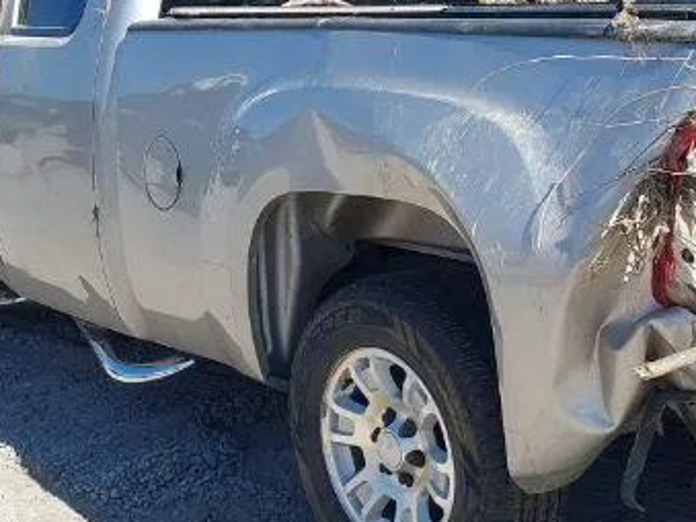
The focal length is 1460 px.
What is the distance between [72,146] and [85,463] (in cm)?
112

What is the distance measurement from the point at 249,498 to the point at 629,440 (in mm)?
1266

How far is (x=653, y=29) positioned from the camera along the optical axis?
3.01 metres

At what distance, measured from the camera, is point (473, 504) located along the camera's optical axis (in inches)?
141

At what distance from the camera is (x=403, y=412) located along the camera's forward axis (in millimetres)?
3810

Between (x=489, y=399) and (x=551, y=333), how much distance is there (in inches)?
17.7

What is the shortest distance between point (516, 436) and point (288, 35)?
1.34m

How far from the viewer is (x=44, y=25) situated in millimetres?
5091

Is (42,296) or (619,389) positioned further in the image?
(42,296)

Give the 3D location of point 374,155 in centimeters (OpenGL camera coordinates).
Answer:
(7, 26, -361)

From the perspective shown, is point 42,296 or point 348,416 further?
point 42,296

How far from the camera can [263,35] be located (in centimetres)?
408

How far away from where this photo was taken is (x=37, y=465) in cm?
521

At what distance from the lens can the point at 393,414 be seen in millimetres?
3893

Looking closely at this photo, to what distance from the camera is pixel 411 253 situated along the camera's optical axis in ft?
13.5

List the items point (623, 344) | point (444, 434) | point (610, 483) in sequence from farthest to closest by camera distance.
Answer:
point (610, 483)
point (444, 434)
point (623, 344)

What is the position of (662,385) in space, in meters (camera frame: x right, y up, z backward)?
(0.66, -0.26, -3.04)

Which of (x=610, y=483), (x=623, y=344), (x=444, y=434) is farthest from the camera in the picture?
(x=610, y=483)

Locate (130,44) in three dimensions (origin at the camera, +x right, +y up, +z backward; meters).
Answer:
(-0.66, 0.66, -4.59)

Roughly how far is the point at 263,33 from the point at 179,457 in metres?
1.72

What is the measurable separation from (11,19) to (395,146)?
87.7 inches

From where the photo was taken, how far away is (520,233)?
3152 millimetres

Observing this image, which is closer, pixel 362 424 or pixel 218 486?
pixel 362 424
